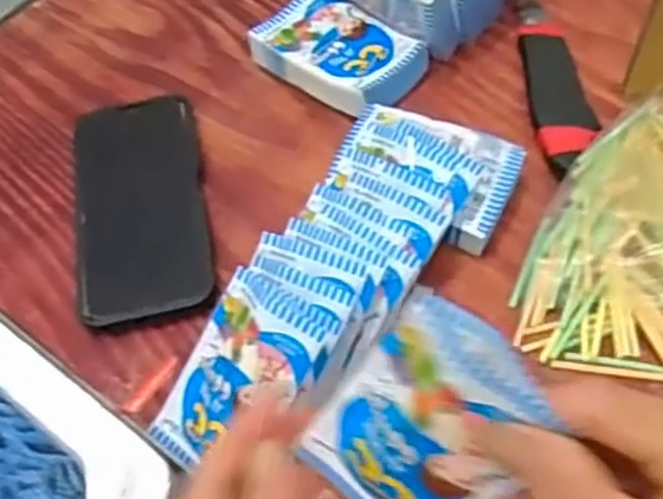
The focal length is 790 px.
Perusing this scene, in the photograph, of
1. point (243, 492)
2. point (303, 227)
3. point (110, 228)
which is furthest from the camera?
point (110, 228)

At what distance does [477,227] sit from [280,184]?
13.3 centimetres

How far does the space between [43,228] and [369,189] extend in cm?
21.4

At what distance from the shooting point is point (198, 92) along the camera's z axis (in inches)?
21.61

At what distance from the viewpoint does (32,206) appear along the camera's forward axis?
1.706 feet

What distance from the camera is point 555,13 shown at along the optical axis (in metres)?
0.56

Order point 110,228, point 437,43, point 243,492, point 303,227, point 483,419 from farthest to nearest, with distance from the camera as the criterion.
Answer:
1. point 437,43
2. point 110,228
3. point 303,227
4. point 243,492
5. point 483,419

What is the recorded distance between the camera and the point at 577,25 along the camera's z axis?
54.8 cm

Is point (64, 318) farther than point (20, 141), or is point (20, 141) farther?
point (20, 141)

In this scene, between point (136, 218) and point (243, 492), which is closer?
point (243, 492)

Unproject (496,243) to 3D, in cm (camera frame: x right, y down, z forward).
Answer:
(9.9, -0.3, 47.0)

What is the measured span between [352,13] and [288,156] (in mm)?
119

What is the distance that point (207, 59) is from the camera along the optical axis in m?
0.58

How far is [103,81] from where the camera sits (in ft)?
1.90

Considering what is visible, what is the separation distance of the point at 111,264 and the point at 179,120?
116mm

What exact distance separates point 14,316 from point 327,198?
197 millimetres

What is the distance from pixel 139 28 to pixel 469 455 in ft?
1.50

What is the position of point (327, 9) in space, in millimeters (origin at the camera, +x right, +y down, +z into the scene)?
(-3, -170, 563)

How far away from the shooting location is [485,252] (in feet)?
1.53

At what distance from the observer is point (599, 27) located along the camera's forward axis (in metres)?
0.54

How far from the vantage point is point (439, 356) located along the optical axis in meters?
0.24

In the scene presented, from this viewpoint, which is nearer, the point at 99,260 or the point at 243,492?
the point at 243,492

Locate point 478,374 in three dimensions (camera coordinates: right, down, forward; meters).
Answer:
(0.044, 0.038, 0.238)
